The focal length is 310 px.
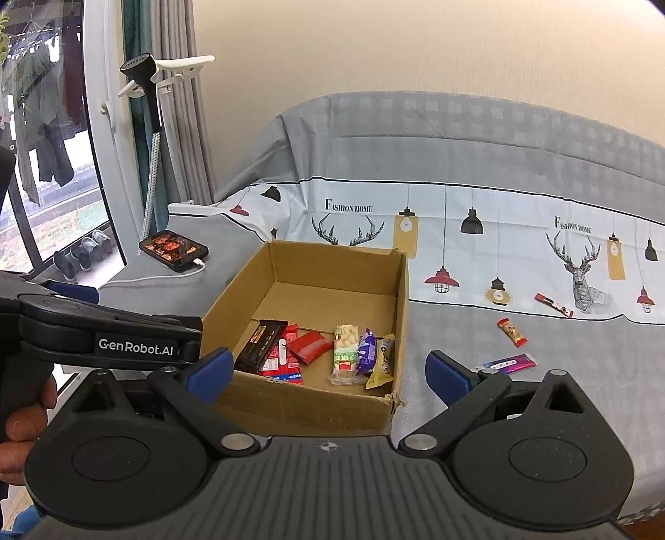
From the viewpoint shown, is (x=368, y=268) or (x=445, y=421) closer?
(x=445, y=421)

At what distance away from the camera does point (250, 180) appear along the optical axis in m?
0.88

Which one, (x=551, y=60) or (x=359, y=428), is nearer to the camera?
(x=359, y=428)

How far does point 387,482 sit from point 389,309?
21.87 inches

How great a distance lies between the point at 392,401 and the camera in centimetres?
30.7

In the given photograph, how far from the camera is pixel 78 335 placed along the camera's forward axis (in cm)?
9.1

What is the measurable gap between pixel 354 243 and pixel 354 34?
674mm

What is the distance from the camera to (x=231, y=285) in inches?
19.66

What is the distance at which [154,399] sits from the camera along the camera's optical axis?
7.7 cm

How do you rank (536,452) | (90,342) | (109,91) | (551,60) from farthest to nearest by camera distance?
(109,91) > (551,60) > (90,342) > (536,452)

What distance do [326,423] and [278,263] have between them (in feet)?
1.27

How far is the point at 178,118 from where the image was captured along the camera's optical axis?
35.46 inches

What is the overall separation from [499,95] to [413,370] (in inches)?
31.94

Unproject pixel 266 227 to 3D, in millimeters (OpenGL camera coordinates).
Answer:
(-146, 115, -688)

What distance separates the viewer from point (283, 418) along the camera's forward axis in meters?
0.36

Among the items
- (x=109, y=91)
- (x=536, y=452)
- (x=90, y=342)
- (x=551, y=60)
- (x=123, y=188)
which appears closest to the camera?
(x=536, y=452)

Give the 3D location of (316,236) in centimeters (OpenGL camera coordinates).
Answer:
(-3.7, 11.2, -81.1)

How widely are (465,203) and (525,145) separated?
247mm

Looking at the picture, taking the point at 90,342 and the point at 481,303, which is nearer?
the point at 90,342

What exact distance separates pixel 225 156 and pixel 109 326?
47.01 inches

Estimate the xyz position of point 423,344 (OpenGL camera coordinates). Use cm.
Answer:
(16.8, -12.0, -54.2)

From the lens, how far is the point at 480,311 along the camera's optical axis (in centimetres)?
60.0

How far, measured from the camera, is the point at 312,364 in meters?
0.48
